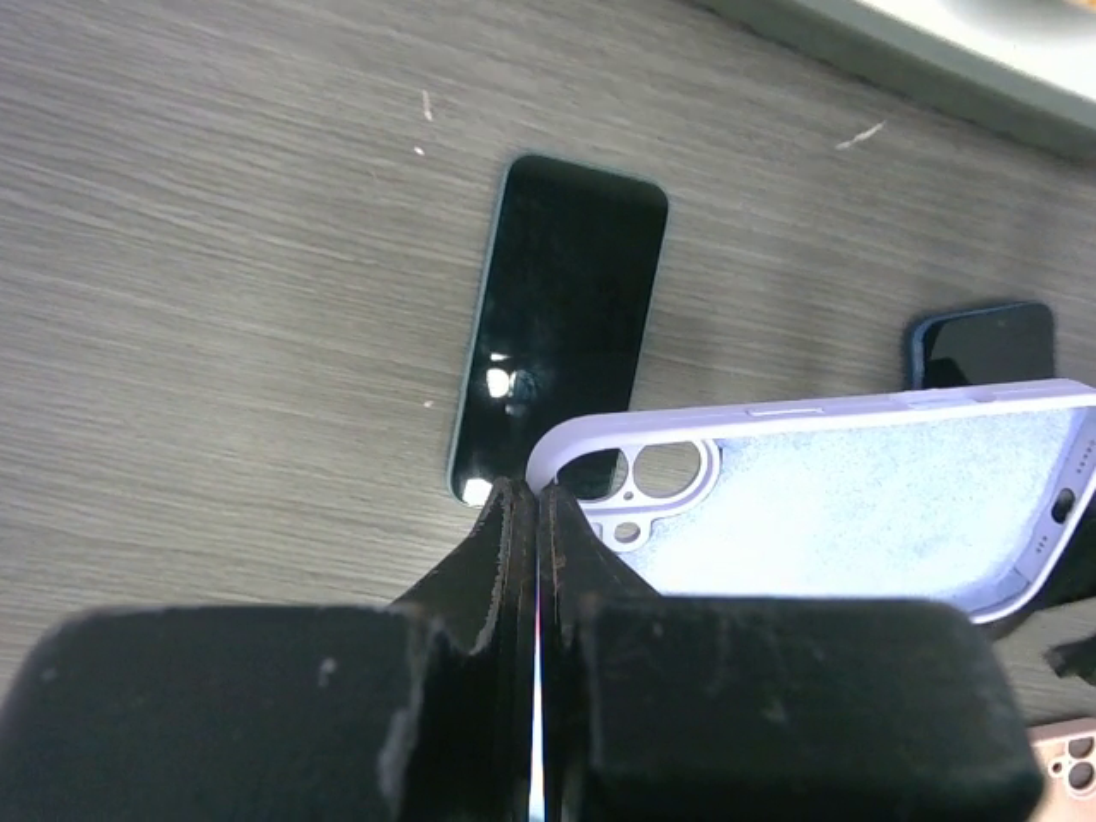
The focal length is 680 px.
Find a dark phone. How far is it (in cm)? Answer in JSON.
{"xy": [576, 240], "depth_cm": 27.2}
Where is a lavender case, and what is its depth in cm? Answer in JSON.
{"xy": [915, 492], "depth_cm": 17.0}
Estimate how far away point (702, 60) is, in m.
0.276
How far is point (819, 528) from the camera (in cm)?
17.0
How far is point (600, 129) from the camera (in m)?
0.274
